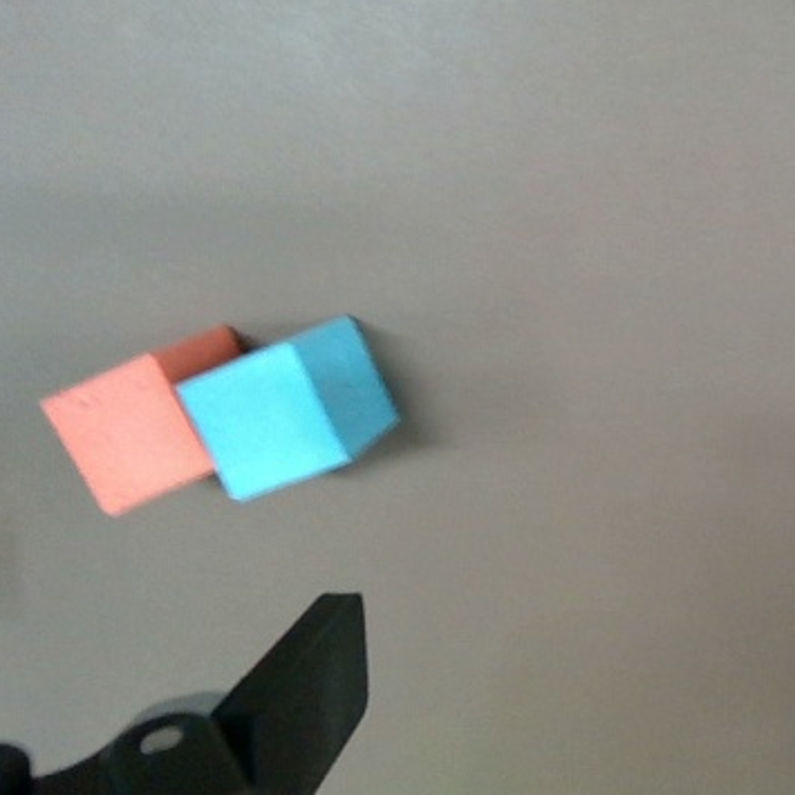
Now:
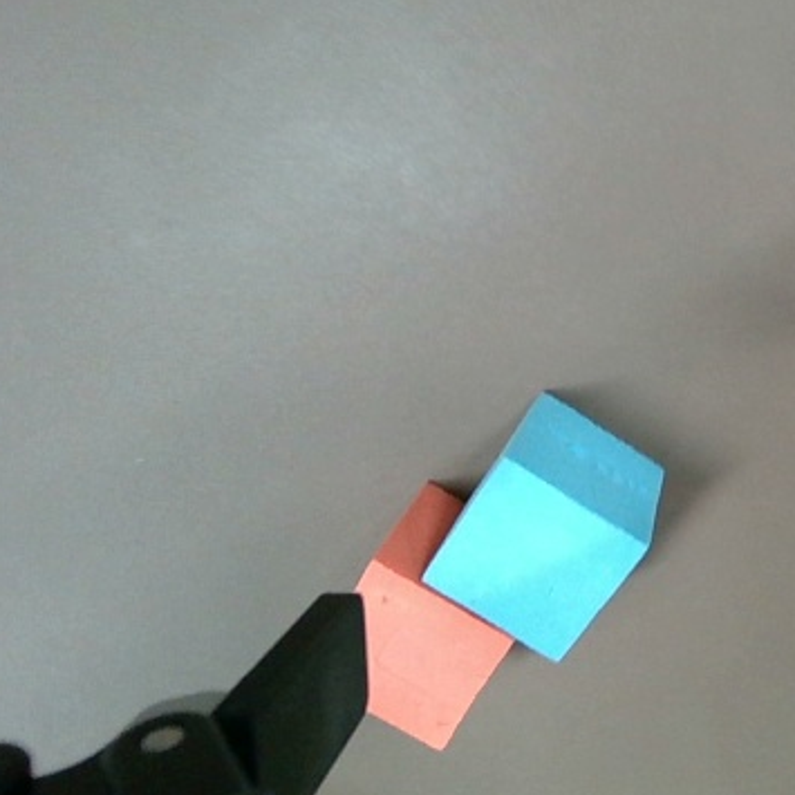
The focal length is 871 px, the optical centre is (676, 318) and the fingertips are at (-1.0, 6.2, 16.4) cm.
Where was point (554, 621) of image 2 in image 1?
[250, 471]
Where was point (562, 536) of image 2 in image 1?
[294, 418]
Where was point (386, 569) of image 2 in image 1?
[154, 365]
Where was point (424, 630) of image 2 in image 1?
[152, 421]
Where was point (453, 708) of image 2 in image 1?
[135, 489]
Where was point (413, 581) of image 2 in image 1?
[168, 384]
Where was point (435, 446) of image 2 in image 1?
[246, 304]
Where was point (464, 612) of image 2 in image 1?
[190, 428]
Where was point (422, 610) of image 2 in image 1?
[161, 407]
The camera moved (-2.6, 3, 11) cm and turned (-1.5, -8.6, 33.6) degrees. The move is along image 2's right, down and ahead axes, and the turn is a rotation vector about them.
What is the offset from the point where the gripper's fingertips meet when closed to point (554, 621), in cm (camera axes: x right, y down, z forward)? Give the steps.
Same point in image 1: (250, 471)
Lens distortion: small, but the parallax is too slight for a reliable depth
Estimated depth ~ 31.1 cm
Right of the camera = (x - centre x) * depth / focal length = (554 - 676) * 31.1 / 871 = -4.4 cm
Down from the camera = (y - centre y) * depth / focal length = (621 - 318) * 31.1 / 871 = 10.8 cm
Offset = (right, down, depth) - fingertips = (-4.4, 10.8, 31.1) - (-1.0, 6.2, 16.4) = (-3.4, 4.6, 14.7) cm
Between the fingers? no
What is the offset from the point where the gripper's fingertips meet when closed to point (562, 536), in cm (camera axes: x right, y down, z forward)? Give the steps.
Same point in image 1: (294, 418)
Lens distortion: small, but the parallax is too slight for a reliable depth
Estimated depth ~ 30.0 cm
Right of the camera = (x - centre x) * depth / focal length = (562 - 676) * 30.0 / 871 = -3.9 cm
Down from the camera = (y - centre y) * depth / focal length = (536 - 318) * 30.0 / 871 = 7.5 cm
Offset = (right, down, depth) - fingertips = (-3.9, 7.5, 30.0) - (-1.0, 6.2, 16.4) = (-2.9, 1.3, 13.6) cm
Between the fingers? no
